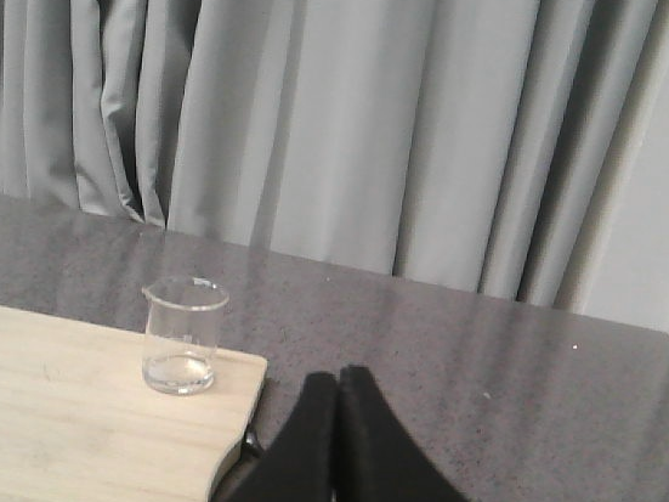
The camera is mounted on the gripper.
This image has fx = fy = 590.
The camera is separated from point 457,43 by 0.692 m.
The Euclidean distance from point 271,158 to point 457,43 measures 0.263 m.
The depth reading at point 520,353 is 0.594 m.
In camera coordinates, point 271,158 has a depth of 0.755 m.
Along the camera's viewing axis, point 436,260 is 0.758 m out.
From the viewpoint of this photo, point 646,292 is 0.735 m away.
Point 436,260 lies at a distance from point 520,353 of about 0.195 m.
